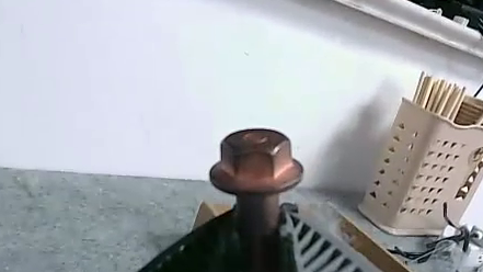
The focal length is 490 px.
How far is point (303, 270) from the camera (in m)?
0.097
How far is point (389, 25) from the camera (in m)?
0.632
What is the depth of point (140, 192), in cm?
49.4
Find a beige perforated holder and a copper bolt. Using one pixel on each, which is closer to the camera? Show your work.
Beige perforated holder: pixel (435, 160), depth ≈ 59.1 cm
Copper bolt: pixel (257, 168), depth ≈ 11.3 cm
Depths: 11.3 < 59.1
Closer to the camera: copper bolt
